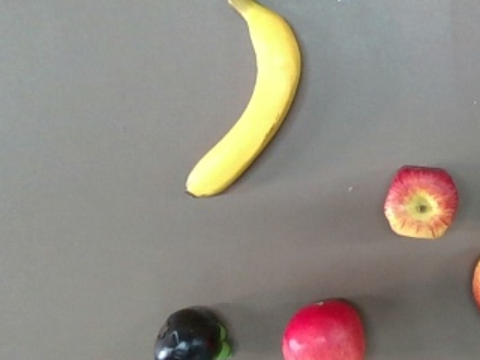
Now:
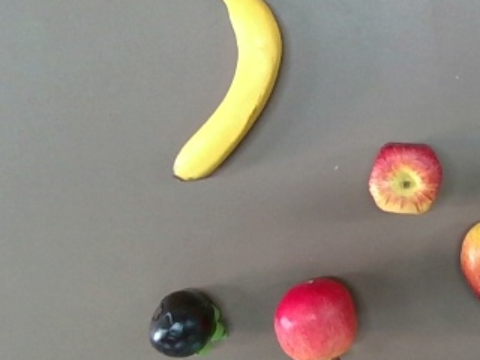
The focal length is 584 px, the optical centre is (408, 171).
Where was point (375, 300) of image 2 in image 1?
[385, 324]
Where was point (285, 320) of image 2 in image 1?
[294, 342]
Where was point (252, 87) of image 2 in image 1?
[270, 106]
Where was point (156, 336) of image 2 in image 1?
[161, 355]
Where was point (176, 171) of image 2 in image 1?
[188, 188]
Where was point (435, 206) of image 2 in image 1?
[450, 230]
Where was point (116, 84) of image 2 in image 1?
[132, 98]
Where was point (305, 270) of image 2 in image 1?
[315, 291]
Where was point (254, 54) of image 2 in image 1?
[273, 73]
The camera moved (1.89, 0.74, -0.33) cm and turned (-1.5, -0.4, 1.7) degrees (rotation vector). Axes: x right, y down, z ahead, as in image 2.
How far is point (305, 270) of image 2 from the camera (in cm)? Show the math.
Same point in image 1: (315, 291)
Lens distortion: small
Corrected for the turn = (315, 291) rotated by (1.5, 0.4, -1.7) degrees = (323, 278)
Shift in x = 323 − 305 = 18 px
Pixels from centre = 323 − 408 = -85 px
Depth = (focal length × move right − pixels from centre × move ahead) ÷ shift = (584 × 1.89 − (-85) × (-0.33)) ÷ 18 = (1103.76 − 28.05) ÷ 18 = 1075.71 ÷ 18 = 59.8 cm
